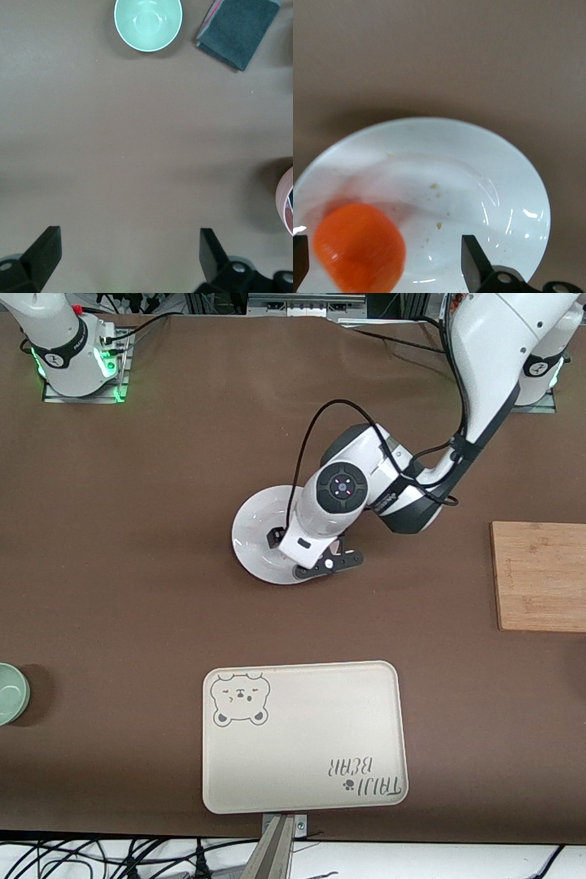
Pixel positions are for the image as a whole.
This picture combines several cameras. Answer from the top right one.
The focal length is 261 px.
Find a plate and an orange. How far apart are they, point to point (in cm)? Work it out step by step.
Plate: pixel (453, 159), depth ≈ 21.8 cm
Orange: pixel (359, 251), depth ≈ 18.7 cm
Difference in the image plane ≈ 9.7 cm
Depth difference = 21.8 - 18.7 = 3.1 cm
Distance = sqrt(difference in the image plane^2 + depth difference^2) = sqrt(9.7^2 + 3.1^2) = 10.2 cm
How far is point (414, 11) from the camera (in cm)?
18.9
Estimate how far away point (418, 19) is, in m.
0.191
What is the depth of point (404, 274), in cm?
26.2
